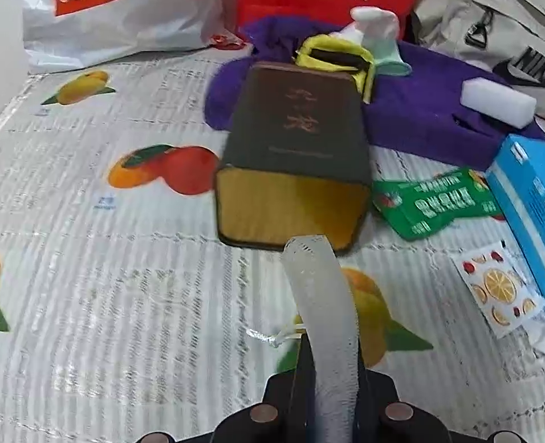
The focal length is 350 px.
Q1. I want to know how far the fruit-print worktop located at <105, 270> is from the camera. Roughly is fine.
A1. 7in

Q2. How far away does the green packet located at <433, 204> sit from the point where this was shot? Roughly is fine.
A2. 10in

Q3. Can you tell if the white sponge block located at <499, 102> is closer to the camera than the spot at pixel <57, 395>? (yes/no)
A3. No

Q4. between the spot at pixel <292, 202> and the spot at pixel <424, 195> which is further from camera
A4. The spot at pixel <424, 195>

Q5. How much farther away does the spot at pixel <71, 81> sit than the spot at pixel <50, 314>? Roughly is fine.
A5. 6in

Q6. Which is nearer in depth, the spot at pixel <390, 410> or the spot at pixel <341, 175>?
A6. The spot at pixel <390, 410>

